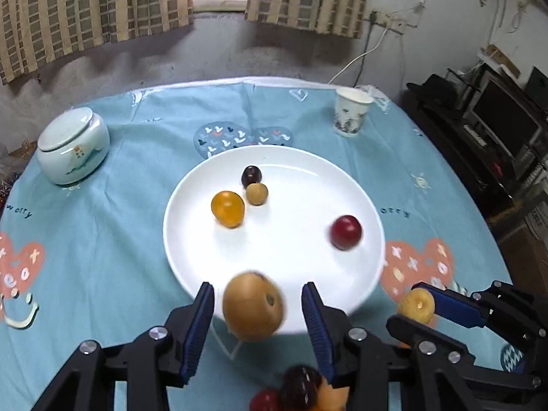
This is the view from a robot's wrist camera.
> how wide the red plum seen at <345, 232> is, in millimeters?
~40 mm.
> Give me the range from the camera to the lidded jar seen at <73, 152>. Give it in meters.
~0.268 m.
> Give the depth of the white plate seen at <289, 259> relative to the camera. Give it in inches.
~10.6 in.
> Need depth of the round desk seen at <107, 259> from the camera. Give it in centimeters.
~24.9 cm.
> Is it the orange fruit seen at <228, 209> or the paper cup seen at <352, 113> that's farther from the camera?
The paper cup.
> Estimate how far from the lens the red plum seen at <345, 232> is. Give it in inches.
~10.2 in.
